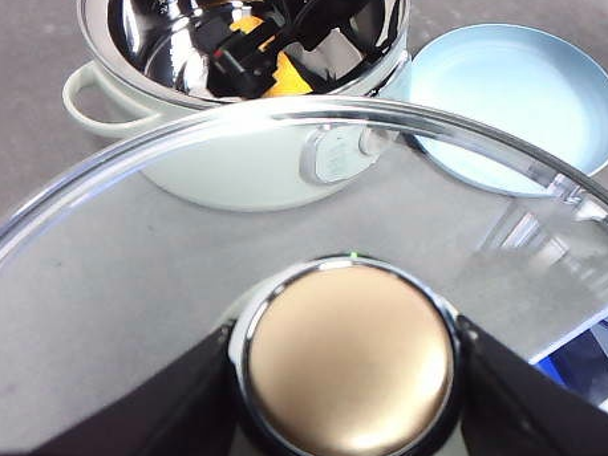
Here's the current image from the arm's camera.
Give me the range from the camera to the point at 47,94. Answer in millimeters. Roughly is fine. 573
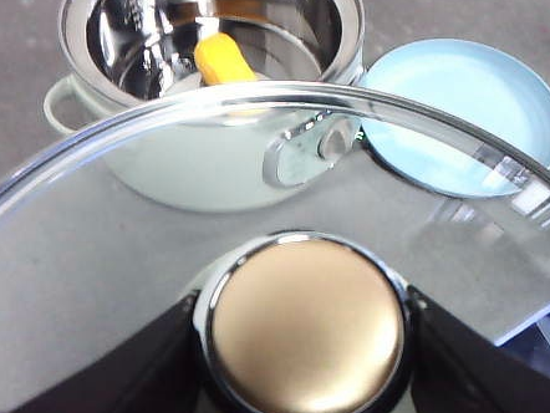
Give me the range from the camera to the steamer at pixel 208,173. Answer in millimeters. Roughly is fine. 428
